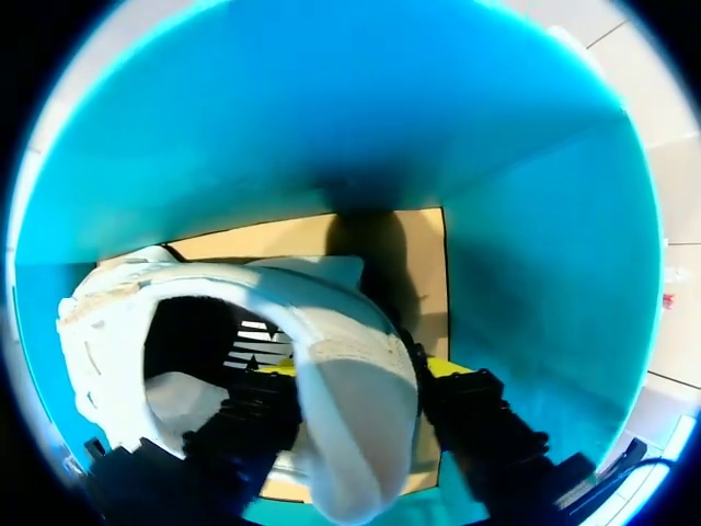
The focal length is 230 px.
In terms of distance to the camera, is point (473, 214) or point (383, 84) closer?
point (383, 84)

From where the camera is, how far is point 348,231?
0.474 ft

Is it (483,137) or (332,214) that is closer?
(483,137)

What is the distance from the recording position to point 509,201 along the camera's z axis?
3.17 inches

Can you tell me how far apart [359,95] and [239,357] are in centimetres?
12.2

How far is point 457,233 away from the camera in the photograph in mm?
132

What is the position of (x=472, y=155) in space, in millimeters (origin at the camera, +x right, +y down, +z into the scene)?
(37, -40, 67)

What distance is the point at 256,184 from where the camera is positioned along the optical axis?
0.250 feet

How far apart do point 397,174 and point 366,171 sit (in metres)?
0.01

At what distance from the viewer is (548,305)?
0.07m

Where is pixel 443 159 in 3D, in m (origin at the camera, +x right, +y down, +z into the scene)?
(0.027, -0.039, 0.071)

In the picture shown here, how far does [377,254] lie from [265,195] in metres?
0.08

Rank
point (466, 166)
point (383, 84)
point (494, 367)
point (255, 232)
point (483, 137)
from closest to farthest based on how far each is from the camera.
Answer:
point (383, 84), point (483, 137), point (466, 166), point (494, 367), point (255, 232)

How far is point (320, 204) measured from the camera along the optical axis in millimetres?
116

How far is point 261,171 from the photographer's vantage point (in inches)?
2.60

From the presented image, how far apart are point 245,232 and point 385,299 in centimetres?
10.3

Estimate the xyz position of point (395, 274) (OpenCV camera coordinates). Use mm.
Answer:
(19, 3, 149)

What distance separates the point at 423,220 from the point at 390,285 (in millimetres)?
49

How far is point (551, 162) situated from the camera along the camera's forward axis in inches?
2.06

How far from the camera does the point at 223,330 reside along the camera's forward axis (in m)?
0.10

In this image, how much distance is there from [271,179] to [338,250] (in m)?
0.07

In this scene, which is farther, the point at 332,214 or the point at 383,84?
the point at 332,214

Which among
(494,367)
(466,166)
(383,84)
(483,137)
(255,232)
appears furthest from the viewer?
(255,232)
